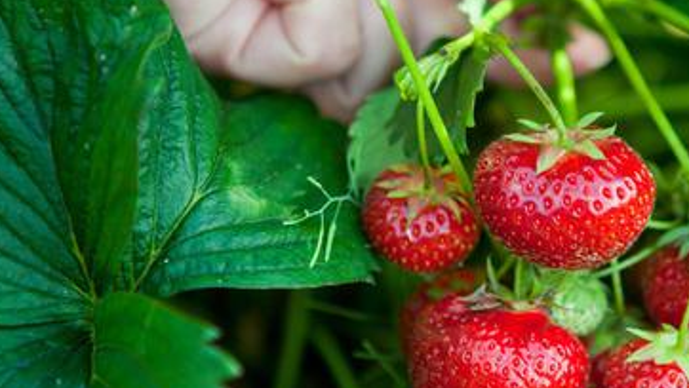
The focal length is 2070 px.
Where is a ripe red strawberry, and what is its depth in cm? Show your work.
Position in the image: (564, 196)
Edges: (474, 185), (653, 206)
Apparent size = sqrt((653 - 474)^2 + (206 - 185)^2) = 180 px
True size ≈ 3.0 cm
Depth = focal length * true size / apparent size = 2070 * 3.0 / 180 = 34.5 cm
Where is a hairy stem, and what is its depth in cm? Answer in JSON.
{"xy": [410, 63], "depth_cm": 34.4}
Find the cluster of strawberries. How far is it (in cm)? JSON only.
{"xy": [596, 221], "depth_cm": 34.0}
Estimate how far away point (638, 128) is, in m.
0.506
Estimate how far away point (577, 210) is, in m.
0.339
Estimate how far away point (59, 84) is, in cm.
35.3
